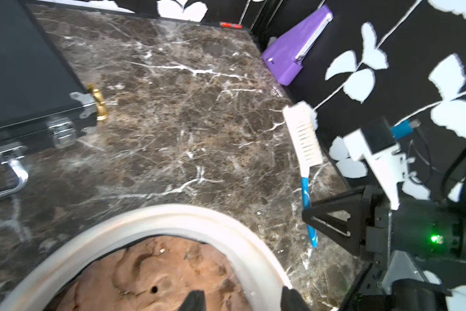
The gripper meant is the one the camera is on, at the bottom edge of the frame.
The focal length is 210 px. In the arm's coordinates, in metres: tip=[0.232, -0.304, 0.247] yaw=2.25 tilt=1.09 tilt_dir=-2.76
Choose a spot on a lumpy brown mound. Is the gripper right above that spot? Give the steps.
Lumpy brown mound: pixel (116, 309)
Going straight down, the gripper lands at: (153, 310)
Offset right in the image: about -0.045 m
Offset up in the image: about -0.003 m
Image right, in the arm's axes = (cos(yaw), sin(yaw)) = (cos(2.25), sin(2.25)) = (-0.628, 0.778)
Image up, in the arm's axes = (-sin(yaw), cos(yaw)) = (-0.778, -0.628)
Move = offset right * image right + offset up * image up = -0.045 * (-0.628, 0.778) + (-0.003) * (-0.778, -0.628) = (0.031, -0.033) m
New position = tip + move = (0.232, -0.304) + (0.031, -0.033) = (0.263, -0.337) m
Length of the move = sqrt(0.031^2 + (-0.033)^2) = 0.045 m
Lined up (within 0.02 m)? 0.045 >= 0.02, so no
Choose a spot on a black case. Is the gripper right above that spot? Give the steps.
Black case: pixel (12, 80)
Going straight down, the gripper lands at: (153, 310)
Offset right in the image: about -0.206 m
Offset up in the image: about 0.206 m
Image right, in the arm's axes = (cos(yaw), sin(yaw)) = (cos(2.25), sin(2.25)) = (-0.628, 0.778)
Image up, in the arm's axes = (-sin(yaw), cos(yaw)) = (-0.778, -0.628)
Move = offset right * image right + offset up * image up = -0.206 * (-0.628, 0.778) + 0.206 * (-0.778, -0.628) = (-0.031, -0.290) m
New position = tip + move = (0.232, -0.304) + (-0.031, -0.290) = (0.201, -0.594) m
Length of the move = sqrt((-0.031)^2 + (-0.290)^2) = 0.292 m
Lined up (within 0.02 m)? 0.292 >= 0.02, so no
